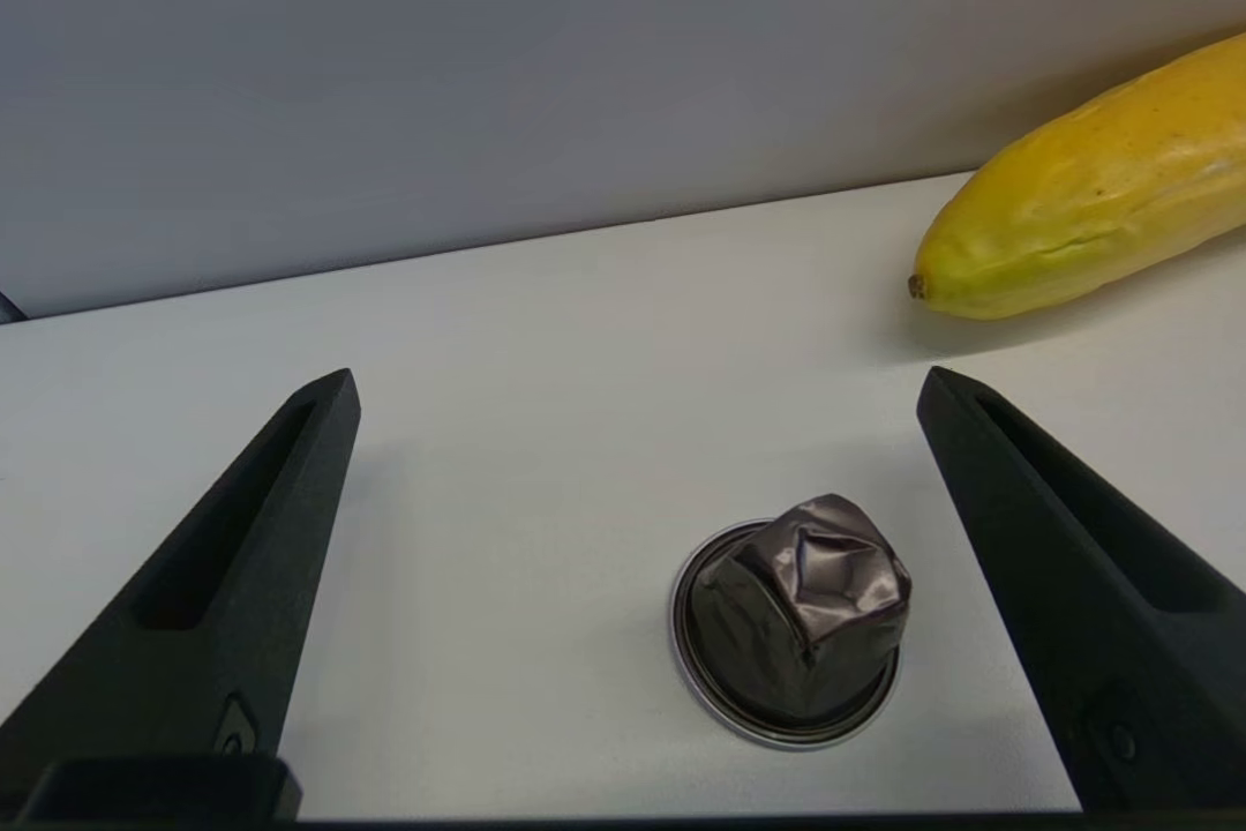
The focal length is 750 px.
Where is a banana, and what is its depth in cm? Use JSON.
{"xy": [1123, 184], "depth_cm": 13.0}
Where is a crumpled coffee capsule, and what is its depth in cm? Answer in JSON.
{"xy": [795, 616], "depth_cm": 9.5}
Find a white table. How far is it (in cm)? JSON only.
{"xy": [535, 347], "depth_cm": 16.3}
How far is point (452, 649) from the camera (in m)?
0.13
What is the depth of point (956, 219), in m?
0.14
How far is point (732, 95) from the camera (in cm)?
15.9
